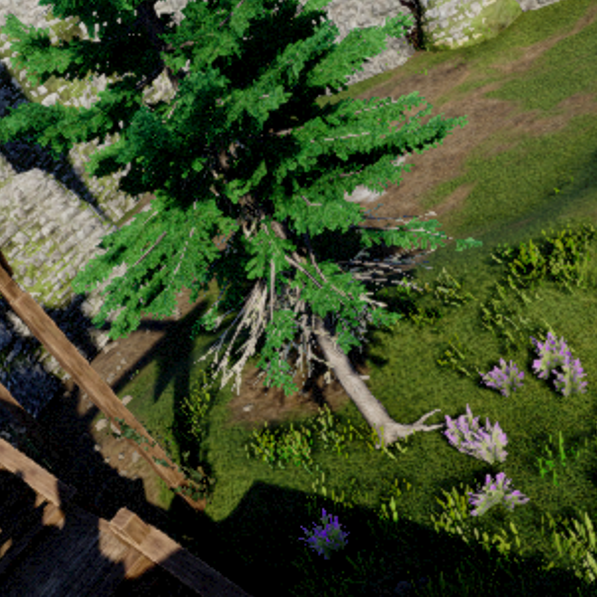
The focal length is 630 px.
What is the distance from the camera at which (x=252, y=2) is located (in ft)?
21.9

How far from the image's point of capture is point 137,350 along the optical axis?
18.4 meters

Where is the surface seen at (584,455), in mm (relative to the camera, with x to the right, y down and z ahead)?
(3686, 2130, 8579)

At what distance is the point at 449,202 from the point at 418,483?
1038 cm

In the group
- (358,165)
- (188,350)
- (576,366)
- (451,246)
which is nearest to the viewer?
(358,165)

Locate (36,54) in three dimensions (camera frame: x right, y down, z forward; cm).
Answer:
(-341, -306, 835)

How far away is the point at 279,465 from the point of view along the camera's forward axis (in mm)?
10083

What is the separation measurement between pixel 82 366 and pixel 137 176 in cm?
318

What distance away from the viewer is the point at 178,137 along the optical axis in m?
7.12

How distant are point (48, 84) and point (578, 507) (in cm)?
3048

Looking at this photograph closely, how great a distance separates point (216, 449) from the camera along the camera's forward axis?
11518 millimetres

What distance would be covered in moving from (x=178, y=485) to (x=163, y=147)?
17.8 feet

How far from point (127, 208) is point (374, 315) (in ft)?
88.3

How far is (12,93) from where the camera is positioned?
97.1 ft

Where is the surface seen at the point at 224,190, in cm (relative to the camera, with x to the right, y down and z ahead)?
(-99, -130, 829)

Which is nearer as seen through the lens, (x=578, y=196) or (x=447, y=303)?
(x=447, y=303)

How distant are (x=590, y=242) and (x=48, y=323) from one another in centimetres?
886

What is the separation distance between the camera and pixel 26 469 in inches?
421

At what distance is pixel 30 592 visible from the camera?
879cm

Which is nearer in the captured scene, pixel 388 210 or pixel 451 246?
pixel 451 246

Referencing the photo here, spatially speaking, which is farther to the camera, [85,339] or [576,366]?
[85,339]

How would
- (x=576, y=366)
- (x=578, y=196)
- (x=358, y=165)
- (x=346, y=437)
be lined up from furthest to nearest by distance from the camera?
(x=578, y=196)
(x=346, y=437)
(x=576, y=366)
(x=358, y=165)

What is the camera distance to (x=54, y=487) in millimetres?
10417
